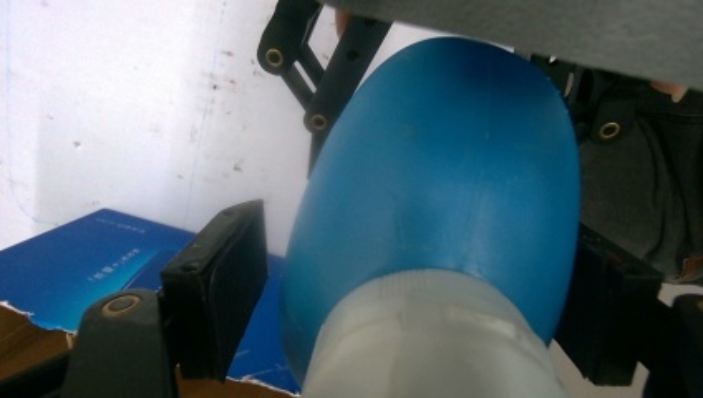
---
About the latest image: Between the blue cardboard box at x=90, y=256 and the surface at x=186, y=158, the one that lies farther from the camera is the surface at x=186, y=158.
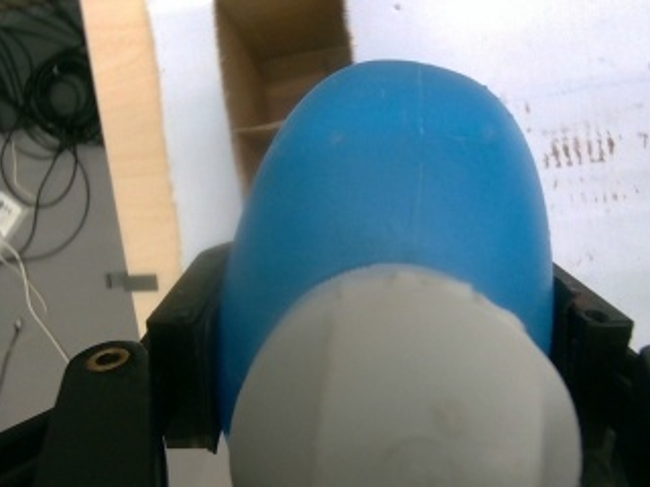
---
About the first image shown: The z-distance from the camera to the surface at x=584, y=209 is 16 in.
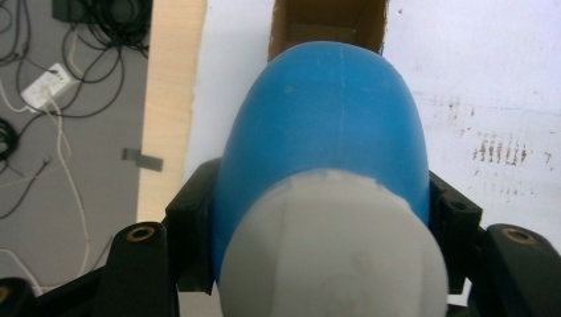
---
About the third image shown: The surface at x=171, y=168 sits 18 in from the camera.
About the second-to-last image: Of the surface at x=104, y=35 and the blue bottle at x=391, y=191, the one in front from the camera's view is the blue bottle at x=391, y=191.
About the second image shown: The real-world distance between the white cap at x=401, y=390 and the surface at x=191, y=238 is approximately 20 in.
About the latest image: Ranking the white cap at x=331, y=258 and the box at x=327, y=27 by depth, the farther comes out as the box.
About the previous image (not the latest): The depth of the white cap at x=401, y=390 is 2 in.
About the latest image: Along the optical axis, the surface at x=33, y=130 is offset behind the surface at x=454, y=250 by 42 in.
